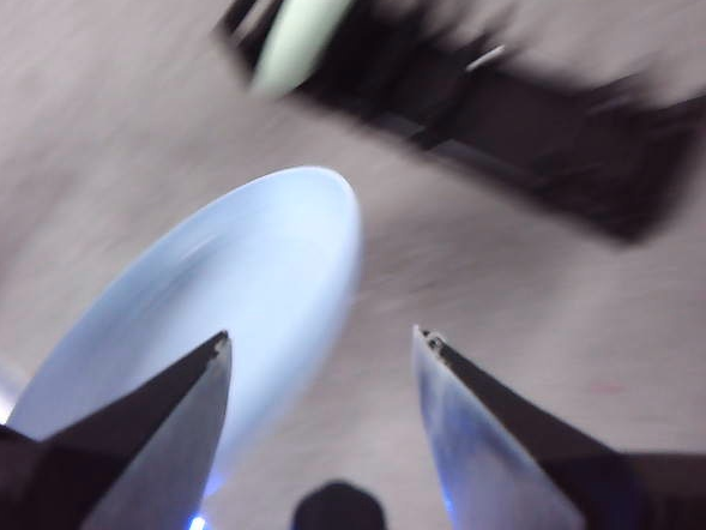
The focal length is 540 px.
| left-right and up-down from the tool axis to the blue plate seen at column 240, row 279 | Left 2.4 inches and down 3.4 inches |
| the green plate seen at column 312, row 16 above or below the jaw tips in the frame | Above |
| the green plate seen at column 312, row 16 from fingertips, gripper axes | Left 0.5 inches, up 3.2 inches and forward 11.5 inches |
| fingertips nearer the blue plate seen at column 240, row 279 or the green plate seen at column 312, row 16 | The blue plate |
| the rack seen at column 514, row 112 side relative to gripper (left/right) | Right |
